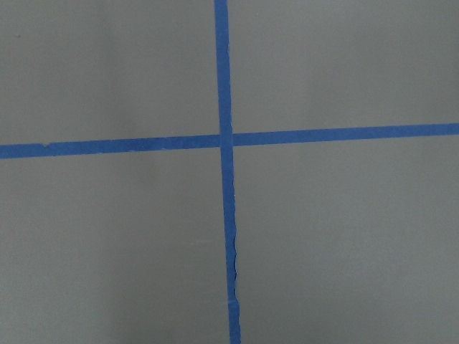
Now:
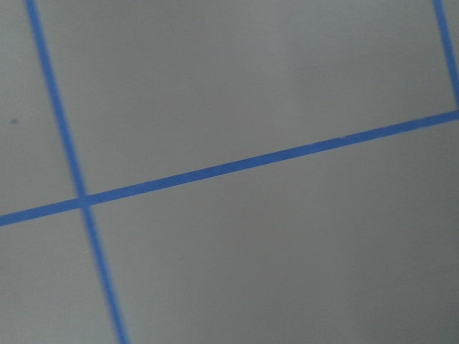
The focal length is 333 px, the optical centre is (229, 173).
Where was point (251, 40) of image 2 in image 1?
out of view
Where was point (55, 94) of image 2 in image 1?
out of view
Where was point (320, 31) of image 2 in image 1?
out of view
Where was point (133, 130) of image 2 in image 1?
out of view
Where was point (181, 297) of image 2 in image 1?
out of view
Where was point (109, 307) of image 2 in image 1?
out of view
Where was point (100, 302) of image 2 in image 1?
out of view
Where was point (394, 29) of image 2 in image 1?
out of view
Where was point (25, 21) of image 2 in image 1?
out of view
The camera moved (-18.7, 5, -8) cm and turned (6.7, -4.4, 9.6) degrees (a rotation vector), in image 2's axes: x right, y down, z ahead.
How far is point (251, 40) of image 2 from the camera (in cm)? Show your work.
Match in image 1: out of view, so can't triangulate
Estimated depth ≈ 33.2 cm
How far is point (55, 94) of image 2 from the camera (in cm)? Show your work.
Match in image 1: out of view, so can't triangulate
Estimated depth ≈ 31.8 cm
